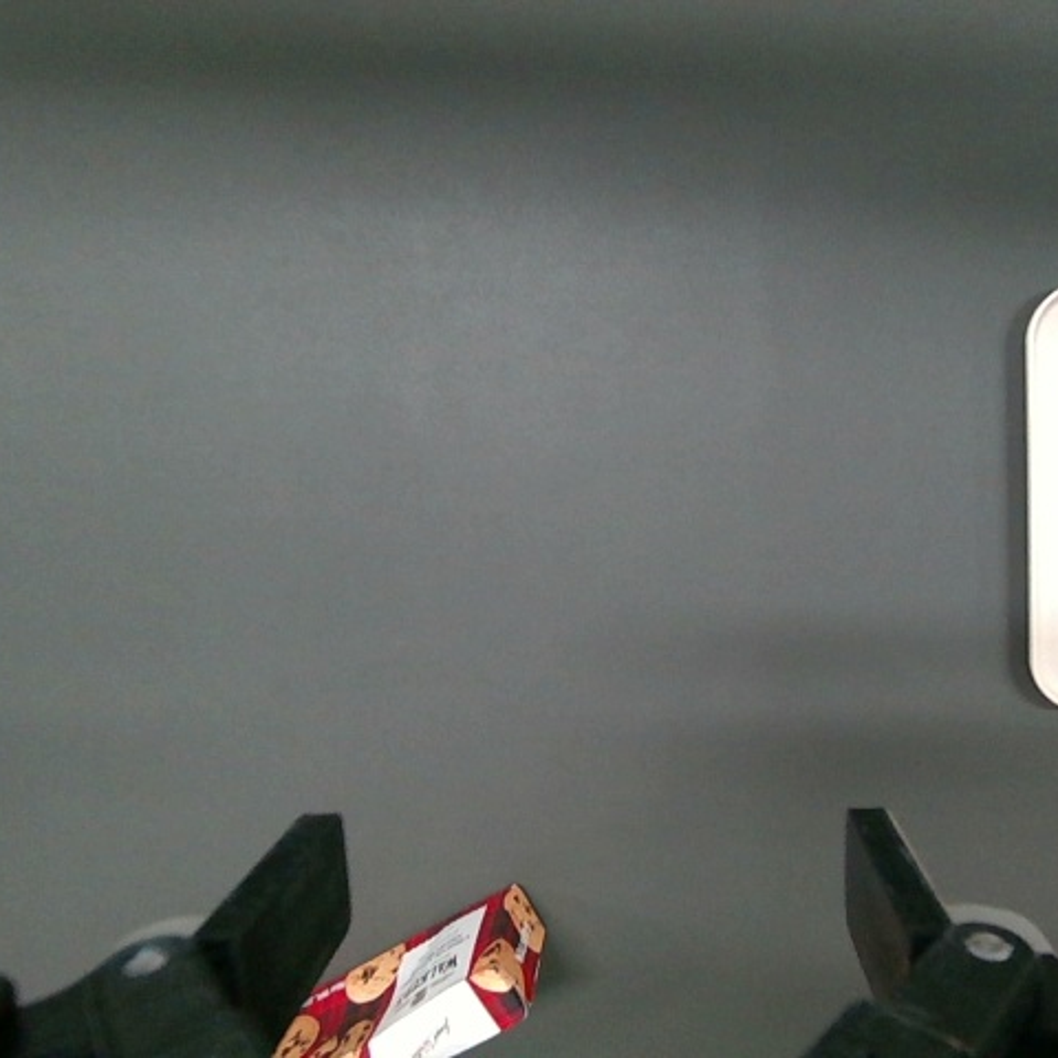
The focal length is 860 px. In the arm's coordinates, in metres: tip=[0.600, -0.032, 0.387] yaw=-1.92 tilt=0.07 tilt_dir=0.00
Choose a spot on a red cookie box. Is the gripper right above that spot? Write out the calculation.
Red cookie box: at (448, 990)
Spot straight below the gripper: (645, 563)
Error right in the image ≈ -0.115 m
Error up in the image ≈ -0.240 m
Image right, in the arm's axes = (cos(yaw), sin(yaw)) = (cos(-1.92), sin(-1.92)) = (-0.342, -0.940)
Image up, in the arm's axes = (-sin(yaw), cos(yaw)) = (0.940, -0.342)
Move = error right · image right + error up · image up = -0.115 · (-0.342, -0.940) + (-0.240) · (0.940, -0.342) = (-0.186, 0.190) m
Goal = tip + move = (0.600, -0.032) + (-0.186, 0.190) = (0.414, 0.158) m
Length of the move = √((-0.186)² + 0.190²) = 0.266 m
Lined up (within 0.02 m)? 0.266 ≥ 0.02, so no
